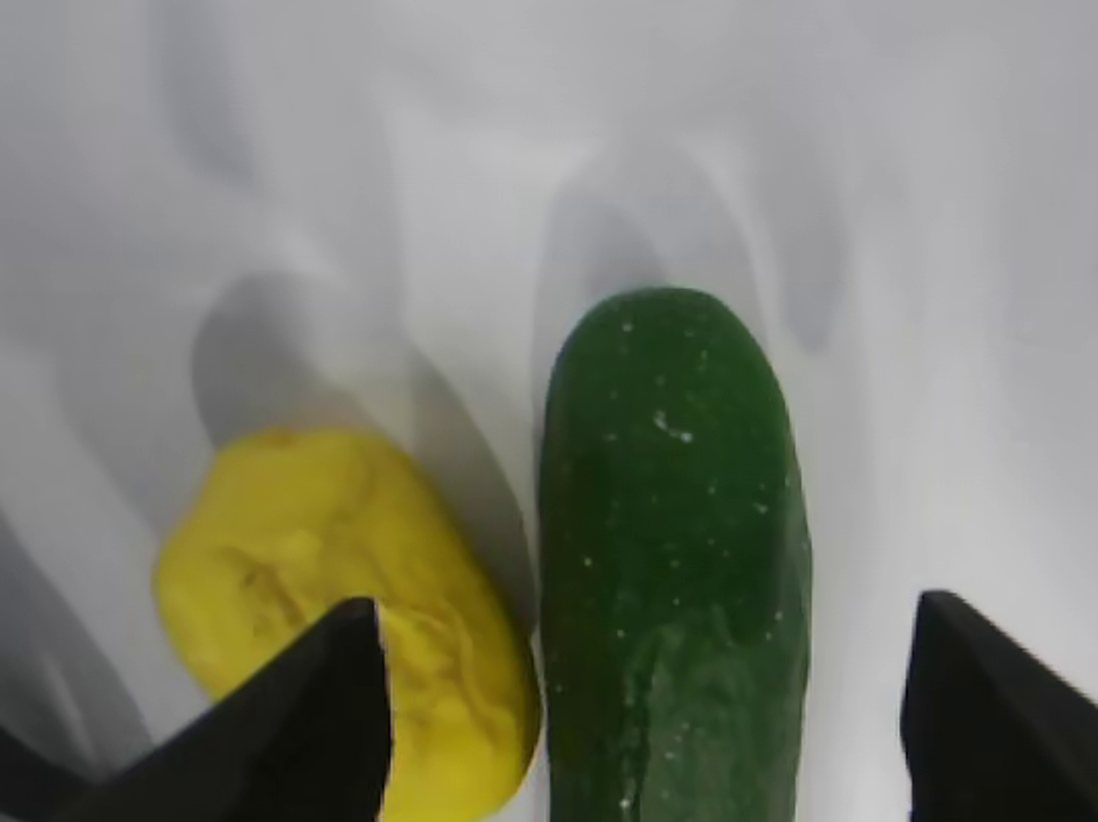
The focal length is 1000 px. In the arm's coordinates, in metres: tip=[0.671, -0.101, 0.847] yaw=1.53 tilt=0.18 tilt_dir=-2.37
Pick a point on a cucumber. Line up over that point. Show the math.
Cucumber: at (667, 655)
Where the gripper would land: (651, 616)
Offset right in the image ≈ 0.002 m
Offset up in the image ≈ -0.005 m
Image right, in the arm's axes = (cos(yaw), sin(yaw)) = (cos(1.53), sin(1.53)) = (0.041, 0.999)
Image up, in the arm's axes = (-sin(yaw), cos(yaw)) = (-0.999, 0.041)
Move = offset right × image right + offset up × image up = 0.002 × (0.041, 0.999) + (-0.005) × (-0.999, 0.041) = (0.005, 0.002) m
New position = tip + move = (0.671, -0.101) + (0.005, 0.002) = (0.676, -0.099) m
Distance to move = √(0.005² + 0.002²) = 0.005 m
Already lined up (within 0.02 m)? 0.005 < 0.02, so yes
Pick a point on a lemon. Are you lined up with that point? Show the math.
Lemon: at (442, 694)
Where the gripper would land: (651, 616)
Offset right in the image ≈ -0.031 m
Offset up in the image ≈ -0.016 m
Image right, in the arm's axes = (cos(yaw), sin(yaw)) = (cos(1.53), sin(1.53)) = (0.041, 0.999)
Image up, in the arm's axes = (-sin(yaw), cos(yaw)) = (-0.999, 0.041)
Move = offset right × image right + offset up × image up = -0.031 × (0.041, 0.999) + (-0.016) × (-0.999, 0.041) = (0.015, -0.032) m
New position = tip + move = (0.671, -0.101) + (0.015, -0.032) = (0.686, -0.133) m
Distance to move = √(0.015² + (-0.032)²) = 0.035 m
Lined up (within 0.02 m)? 0.035 ≥ 0.02, so no
